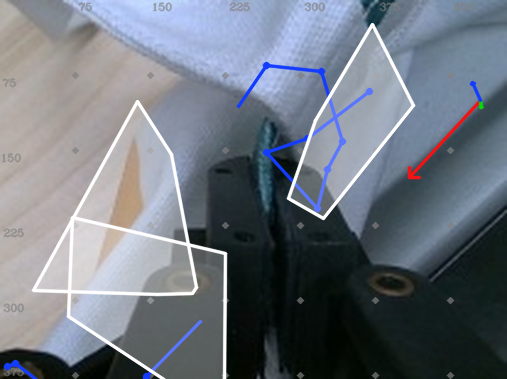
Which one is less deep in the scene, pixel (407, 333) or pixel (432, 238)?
For pixel (407, 333) versus pixel (432, 238), closer to the camera is pixel (407, 333).
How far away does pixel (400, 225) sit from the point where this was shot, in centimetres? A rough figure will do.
From where the picture was taken, pixel (400, 225) is about 17 cm away.
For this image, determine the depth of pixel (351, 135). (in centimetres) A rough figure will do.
From the look of it, pixel (351, 135) is 16 cm from the camera.
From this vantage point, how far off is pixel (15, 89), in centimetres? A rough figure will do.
The depth of pixel (15, 89) is 19 cm.
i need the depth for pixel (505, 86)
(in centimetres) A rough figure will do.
Pixel (505, 86) has a depth from the camera of 17 cm.
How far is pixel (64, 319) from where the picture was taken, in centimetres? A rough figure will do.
The distance from the camera to pixel (64, 319) comes out to 16 cm.
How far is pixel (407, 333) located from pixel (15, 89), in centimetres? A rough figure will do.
The vector from pixel (407, 333) to pixel (15, 89) has a length of 17 cm.
